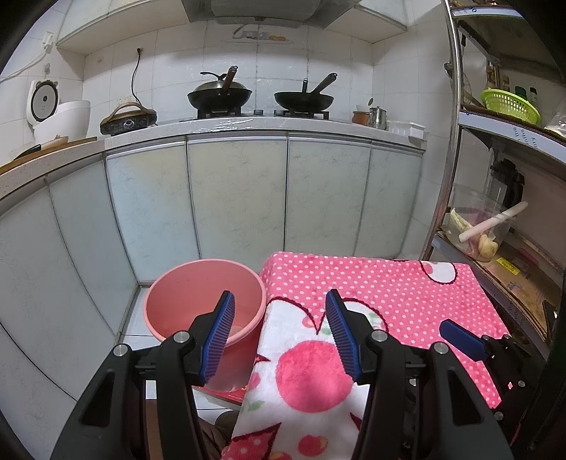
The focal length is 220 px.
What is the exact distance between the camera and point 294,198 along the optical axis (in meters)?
0.92

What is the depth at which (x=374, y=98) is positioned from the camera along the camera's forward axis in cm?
122.4

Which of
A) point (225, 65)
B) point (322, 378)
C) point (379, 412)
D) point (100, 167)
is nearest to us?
point (379, 412)

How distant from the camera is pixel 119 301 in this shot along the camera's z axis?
727 millimetres

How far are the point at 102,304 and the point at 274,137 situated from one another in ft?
3.06

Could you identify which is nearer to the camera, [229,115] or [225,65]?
[229,115]

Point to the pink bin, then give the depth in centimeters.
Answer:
(206, 303), 46.6 centimeters

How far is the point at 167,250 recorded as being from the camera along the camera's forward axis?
0.90 meters

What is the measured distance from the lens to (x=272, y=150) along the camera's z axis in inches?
31.48

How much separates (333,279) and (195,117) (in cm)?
125.4

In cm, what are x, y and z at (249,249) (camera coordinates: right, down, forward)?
(-14.3, 4.3, 99.8)

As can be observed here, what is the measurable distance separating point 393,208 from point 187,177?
102.8 centimetres

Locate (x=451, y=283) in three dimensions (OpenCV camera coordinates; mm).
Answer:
(396, 101, 384)

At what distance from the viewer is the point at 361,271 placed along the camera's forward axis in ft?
1.39

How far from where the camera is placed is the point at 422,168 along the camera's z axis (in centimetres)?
97.9

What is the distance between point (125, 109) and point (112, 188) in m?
0.35

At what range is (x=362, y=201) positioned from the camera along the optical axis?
1.00 m

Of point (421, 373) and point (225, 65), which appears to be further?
point (225, 65)
